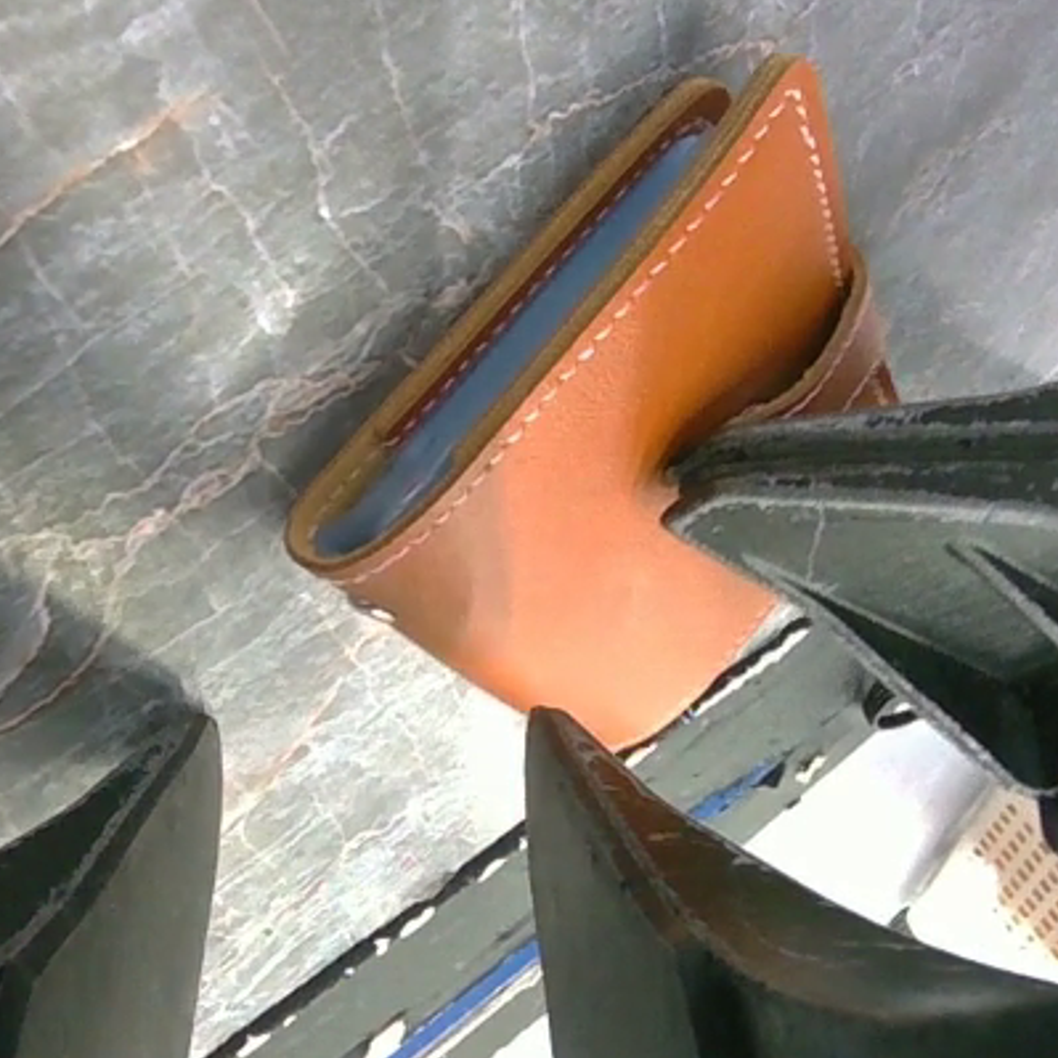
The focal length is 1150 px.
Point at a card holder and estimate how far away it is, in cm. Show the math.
Position in the image: (677, 319)
Edges: (442, 659), (842, 220)
Apparent size = sqrt((842 - 442)^2 + (659 - 220)^2) = 594 px
True size ≈ 7.4 cm
Depth = focal length * true size / apparent size = 1150 * 7.4 / 594 = 14.3 cm
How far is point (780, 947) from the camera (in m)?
0.07
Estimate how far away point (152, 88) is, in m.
0.09
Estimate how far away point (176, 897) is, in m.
0.12
